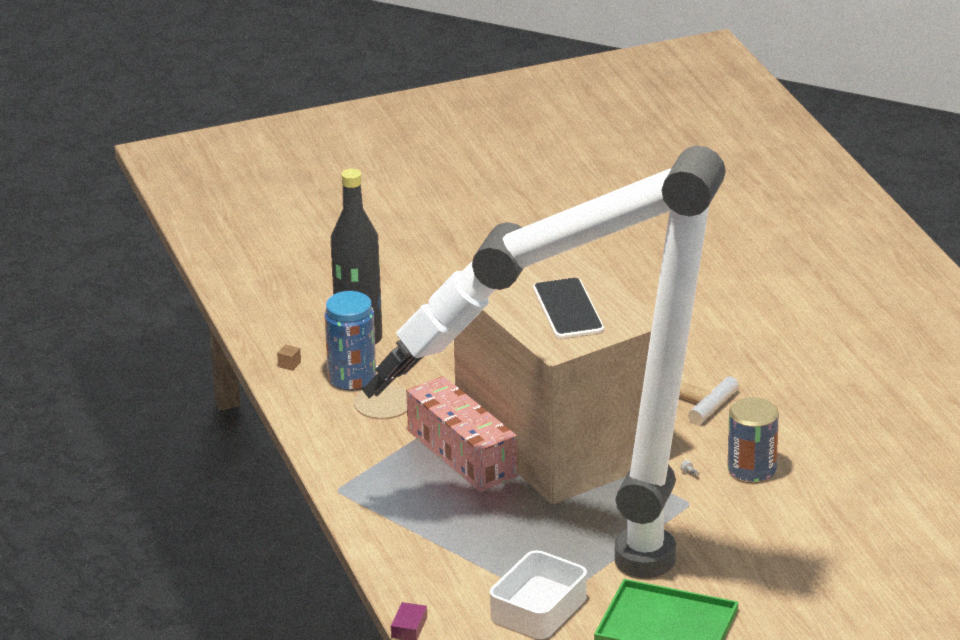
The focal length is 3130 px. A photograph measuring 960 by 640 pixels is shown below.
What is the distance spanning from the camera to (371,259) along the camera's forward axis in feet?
16.18

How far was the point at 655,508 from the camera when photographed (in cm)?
441.1

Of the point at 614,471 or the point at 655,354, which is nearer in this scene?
the point at 655,354

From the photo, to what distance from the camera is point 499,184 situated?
214.33 inches

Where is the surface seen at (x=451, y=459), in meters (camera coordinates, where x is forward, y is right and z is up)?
(4.712, -0.043, -0.210)

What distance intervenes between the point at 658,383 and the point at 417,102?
1518 millimetres

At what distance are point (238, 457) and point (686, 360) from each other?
1324 millimetres

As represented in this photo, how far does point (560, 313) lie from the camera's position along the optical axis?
461.2 centimetres

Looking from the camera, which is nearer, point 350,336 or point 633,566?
point 633,566

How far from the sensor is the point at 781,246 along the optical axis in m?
5.25

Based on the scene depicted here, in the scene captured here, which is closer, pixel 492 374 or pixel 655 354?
pixel 655 354

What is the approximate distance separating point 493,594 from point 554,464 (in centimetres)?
29.4

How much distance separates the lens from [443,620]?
4.41m

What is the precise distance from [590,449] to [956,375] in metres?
0.66

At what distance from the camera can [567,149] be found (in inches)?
218.28

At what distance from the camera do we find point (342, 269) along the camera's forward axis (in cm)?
493.4

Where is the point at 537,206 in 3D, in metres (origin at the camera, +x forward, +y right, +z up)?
(5.377, 0.099, 0.195)
